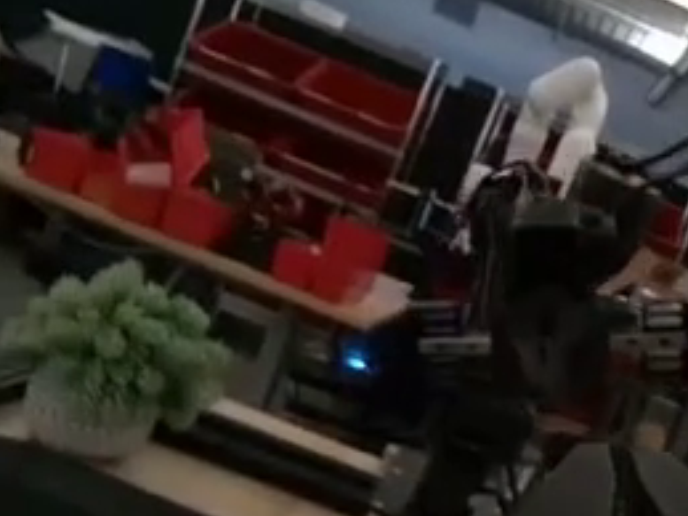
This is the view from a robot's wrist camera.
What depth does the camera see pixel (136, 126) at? 268.5 cm.
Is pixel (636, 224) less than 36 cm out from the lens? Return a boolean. False
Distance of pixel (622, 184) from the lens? 57.6 cm.
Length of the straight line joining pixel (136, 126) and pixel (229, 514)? 212.5 cm.
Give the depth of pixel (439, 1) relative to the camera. 512.7 cm.
